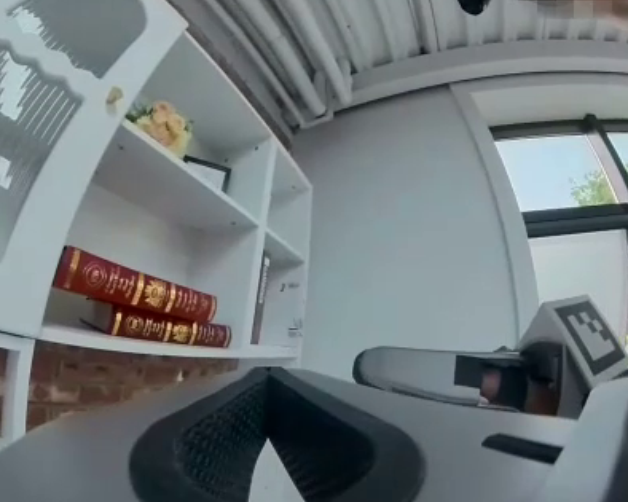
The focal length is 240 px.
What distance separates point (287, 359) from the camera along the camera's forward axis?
2.429 feet

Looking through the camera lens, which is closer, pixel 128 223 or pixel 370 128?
pixel 128 223

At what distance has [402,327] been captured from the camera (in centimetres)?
92.6

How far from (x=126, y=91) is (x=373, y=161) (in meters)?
1.184

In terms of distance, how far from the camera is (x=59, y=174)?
6.96 inches

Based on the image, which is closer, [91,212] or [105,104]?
[105,104]

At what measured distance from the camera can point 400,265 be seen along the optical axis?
101.7 cm

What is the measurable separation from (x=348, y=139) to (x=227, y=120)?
918 millimetres

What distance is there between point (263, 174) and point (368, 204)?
0.658 meters

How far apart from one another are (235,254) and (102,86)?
452 millimetres

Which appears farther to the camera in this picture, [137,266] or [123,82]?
[137,266]

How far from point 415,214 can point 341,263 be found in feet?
1.303

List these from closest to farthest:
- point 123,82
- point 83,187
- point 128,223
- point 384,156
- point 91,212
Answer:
point 83,187 → point 123,82 → point 91,212 → point 128,223 → point 384,156

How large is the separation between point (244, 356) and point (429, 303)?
2.433 ft

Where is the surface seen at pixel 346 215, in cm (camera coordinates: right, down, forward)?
(16.2, -17.1, 119.3)

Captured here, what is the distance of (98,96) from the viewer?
0.699 feet

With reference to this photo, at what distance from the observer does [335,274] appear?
3.612ft

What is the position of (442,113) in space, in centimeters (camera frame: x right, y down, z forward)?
(74.0, -75.0, 121.2)

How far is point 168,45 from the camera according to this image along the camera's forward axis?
1.049 feet

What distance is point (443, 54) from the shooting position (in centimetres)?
117.6

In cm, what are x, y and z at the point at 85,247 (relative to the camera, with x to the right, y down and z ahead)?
(-47.6, -0.6, 36.9)

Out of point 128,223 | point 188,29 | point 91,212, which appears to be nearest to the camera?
point 91,212

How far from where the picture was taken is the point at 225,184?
686 mm
